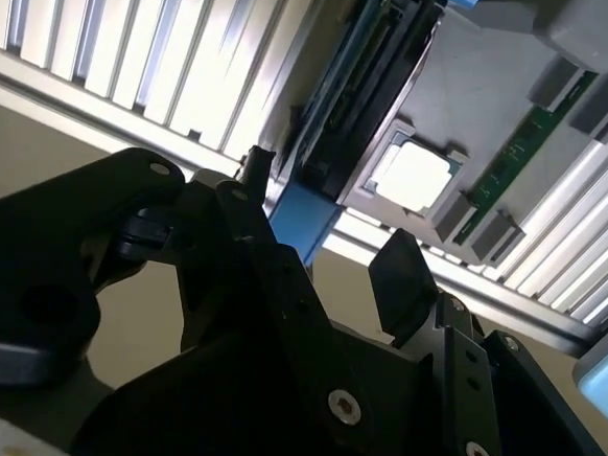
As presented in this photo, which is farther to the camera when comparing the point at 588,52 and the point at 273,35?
the point at 273,35

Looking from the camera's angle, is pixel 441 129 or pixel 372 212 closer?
pixel 441 129

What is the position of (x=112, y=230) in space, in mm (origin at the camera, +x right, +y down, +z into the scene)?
(-40, 1, 87)

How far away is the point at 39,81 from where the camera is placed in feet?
0.913

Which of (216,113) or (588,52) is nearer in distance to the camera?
(588,52)

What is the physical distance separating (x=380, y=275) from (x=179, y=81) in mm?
205

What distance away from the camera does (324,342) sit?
0.249ft

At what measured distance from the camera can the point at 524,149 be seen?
0.868 feet

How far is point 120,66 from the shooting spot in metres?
0.272

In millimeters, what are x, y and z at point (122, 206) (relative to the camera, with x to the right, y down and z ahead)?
(-38, -4, 87)

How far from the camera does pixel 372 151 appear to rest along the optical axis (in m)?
0.137

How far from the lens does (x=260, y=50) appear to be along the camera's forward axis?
0.865 ft

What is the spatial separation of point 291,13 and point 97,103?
0.146m

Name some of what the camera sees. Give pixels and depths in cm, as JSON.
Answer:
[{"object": "blue rail", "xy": [306, 221], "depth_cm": 14.5}]

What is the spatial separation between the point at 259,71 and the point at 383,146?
9.6cm

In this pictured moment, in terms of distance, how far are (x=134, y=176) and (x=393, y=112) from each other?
7.9 cm

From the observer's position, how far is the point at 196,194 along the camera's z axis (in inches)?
4.37

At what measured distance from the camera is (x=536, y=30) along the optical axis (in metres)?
0.134
